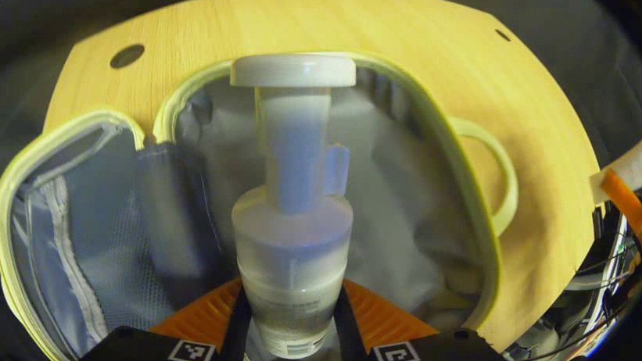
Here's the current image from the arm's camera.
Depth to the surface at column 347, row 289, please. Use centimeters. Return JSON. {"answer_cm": 12.1}
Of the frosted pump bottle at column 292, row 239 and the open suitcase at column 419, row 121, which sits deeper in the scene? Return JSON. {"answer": "open suitcase"}
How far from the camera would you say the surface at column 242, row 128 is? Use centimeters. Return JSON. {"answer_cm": 20.7}
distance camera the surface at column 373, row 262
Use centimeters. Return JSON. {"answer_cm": 19.7}
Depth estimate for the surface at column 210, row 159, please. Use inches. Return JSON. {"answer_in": 7.6}
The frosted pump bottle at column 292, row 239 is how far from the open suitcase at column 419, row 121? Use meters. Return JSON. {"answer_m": 0.189}
